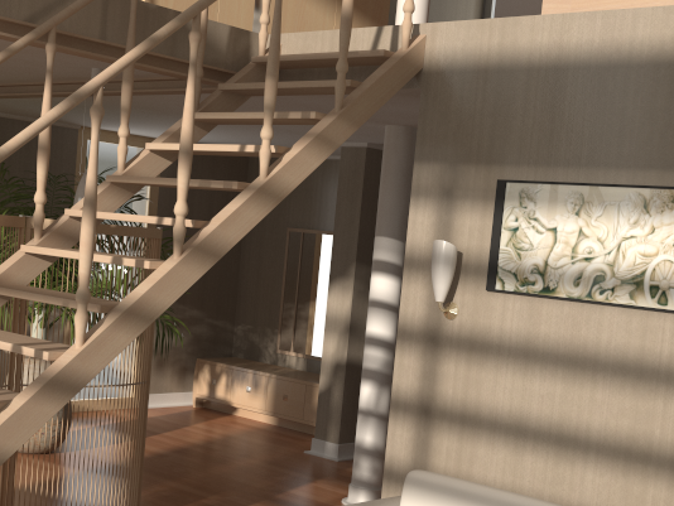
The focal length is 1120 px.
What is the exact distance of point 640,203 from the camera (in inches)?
177

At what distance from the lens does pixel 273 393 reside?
31.5 feet

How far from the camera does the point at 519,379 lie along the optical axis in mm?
4824

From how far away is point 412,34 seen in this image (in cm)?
531

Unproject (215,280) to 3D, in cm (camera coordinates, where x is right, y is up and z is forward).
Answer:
(-115, -26, 1054)

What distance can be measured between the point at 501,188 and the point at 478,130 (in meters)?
0.30

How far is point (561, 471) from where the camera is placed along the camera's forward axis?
467 cm

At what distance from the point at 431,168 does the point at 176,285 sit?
1.51m

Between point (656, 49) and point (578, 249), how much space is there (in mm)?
843

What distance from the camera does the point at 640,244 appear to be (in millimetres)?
4481

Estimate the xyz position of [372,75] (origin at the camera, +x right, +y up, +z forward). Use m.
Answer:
(0.16, 0.79, 5.07)

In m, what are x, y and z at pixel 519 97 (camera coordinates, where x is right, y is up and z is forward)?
(0.79, 0.67, 4.91)

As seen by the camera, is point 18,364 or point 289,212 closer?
point 18,364

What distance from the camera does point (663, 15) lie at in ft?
14.7

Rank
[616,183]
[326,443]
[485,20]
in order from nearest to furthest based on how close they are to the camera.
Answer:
[616,183], [485,20], [326,443]

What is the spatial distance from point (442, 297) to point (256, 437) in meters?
4.44

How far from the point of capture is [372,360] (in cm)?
699

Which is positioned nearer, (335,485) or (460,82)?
(460,82)

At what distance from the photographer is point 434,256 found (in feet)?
16.3

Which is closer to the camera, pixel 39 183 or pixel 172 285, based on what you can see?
pixel 172 285

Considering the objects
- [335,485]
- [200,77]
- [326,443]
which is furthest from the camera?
[326,443]

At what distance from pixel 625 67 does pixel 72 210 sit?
7.88ft

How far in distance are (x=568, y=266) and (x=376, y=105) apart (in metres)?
1.12
